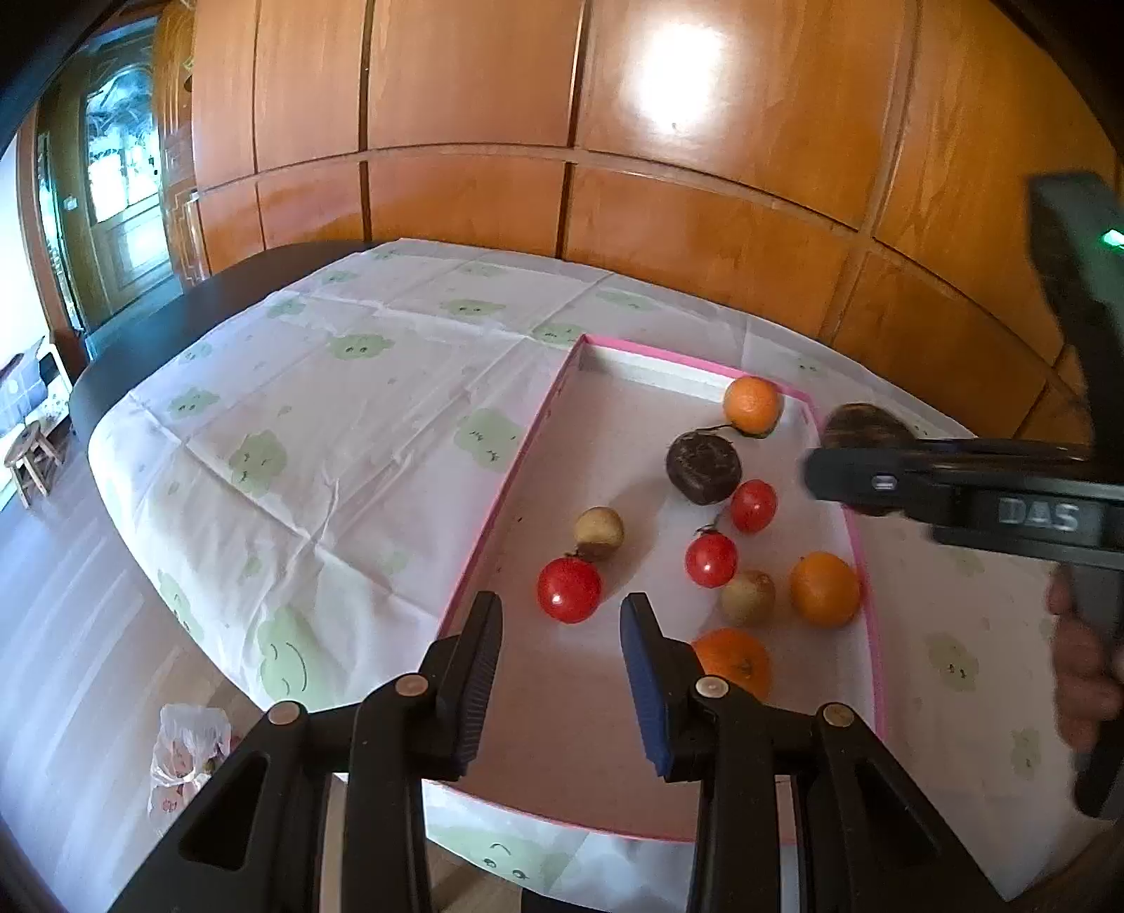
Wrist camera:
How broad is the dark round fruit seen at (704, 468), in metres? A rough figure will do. 0.04 m.
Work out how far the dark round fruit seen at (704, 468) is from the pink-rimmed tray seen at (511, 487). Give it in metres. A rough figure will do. 0.10 m.
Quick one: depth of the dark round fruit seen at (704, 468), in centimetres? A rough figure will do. 23 cm.
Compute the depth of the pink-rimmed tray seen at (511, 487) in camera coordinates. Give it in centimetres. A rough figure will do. 21 cm.
